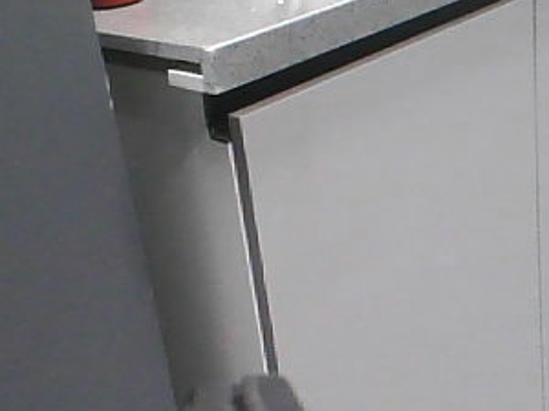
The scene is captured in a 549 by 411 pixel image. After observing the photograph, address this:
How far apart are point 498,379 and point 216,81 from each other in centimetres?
72.8

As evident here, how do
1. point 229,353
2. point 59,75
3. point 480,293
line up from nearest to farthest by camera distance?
1. point 59,75
2. point 229,353
3. point 480,293

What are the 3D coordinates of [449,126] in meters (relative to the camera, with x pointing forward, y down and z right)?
(1.104, -0.096, 0.211)

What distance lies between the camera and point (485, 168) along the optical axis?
118.8cm

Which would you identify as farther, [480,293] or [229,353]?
[480,293]

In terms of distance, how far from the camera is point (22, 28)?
2.147 feet

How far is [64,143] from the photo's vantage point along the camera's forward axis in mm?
705

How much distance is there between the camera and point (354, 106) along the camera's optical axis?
95.2 cm

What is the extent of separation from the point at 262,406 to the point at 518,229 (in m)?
1.226

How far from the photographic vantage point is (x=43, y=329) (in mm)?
727

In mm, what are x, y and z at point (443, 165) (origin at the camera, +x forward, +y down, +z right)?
(1114, -49, 206)

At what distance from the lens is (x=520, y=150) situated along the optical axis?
1.248m

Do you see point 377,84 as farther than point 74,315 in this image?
Yes

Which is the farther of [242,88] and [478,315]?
[478,315]

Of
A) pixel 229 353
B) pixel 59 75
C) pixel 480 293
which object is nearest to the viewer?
pixel 59 75

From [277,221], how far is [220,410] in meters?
0.803

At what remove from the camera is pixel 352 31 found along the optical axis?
891 millimetres

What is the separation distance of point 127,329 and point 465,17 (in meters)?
0.562

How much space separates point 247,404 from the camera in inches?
4.14

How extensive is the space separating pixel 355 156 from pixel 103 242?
0.332 m

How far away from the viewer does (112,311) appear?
775 millimetres

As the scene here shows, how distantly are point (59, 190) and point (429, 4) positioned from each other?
1.538ft

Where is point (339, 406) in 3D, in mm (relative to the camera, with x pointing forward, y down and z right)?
(1040, 230, 74)
